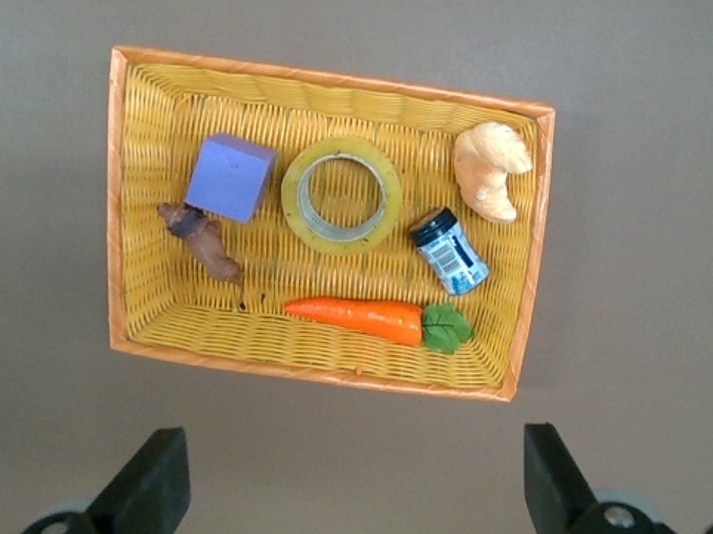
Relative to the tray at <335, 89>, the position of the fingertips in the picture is lower.
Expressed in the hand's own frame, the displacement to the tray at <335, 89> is 4cm left, 14cm up and 36cm forward.
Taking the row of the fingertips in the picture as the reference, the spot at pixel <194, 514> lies below it.
